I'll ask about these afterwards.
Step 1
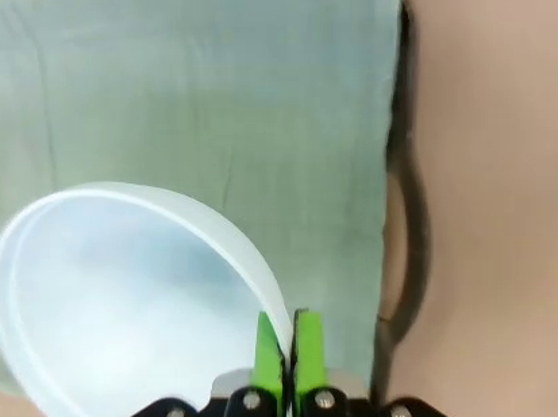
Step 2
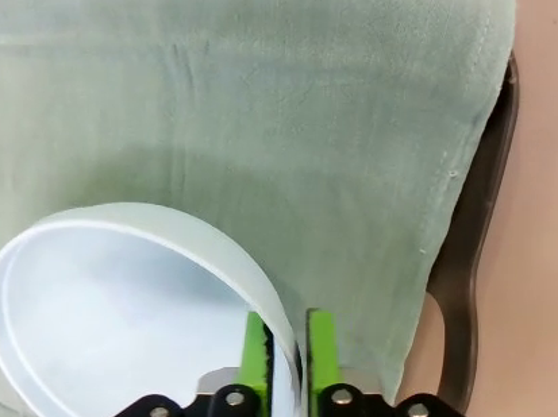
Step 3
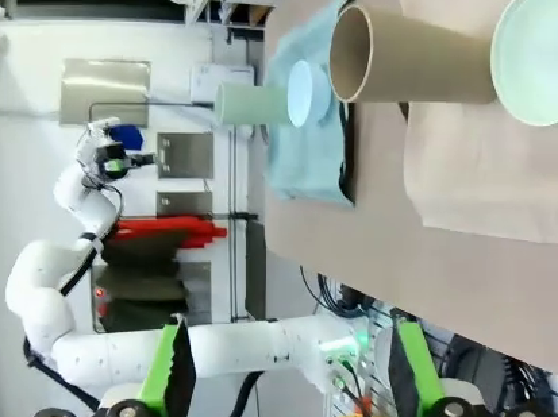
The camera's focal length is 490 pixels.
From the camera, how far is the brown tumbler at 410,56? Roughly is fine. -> 16 inches
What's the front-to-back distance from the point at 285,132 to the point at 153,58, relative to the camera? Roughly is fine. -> 134 inches
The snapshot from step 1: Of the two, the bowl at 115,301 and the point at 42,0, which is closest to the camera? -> The bowl at 115,301
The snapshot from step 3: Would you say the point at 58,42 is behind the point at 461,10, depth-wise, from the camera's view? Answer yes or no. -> Yes
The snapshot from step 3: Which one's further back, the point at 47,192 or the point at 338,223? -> The point at 47,192
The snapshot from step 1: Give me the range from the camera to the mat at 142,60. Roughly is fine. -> 10 inches
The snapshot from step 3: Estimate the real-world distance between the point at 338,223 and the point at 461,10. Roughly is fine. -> 17 inches
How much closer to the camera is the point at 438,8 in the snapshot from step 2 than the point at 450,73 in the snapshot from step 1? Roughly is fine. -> 4 inches
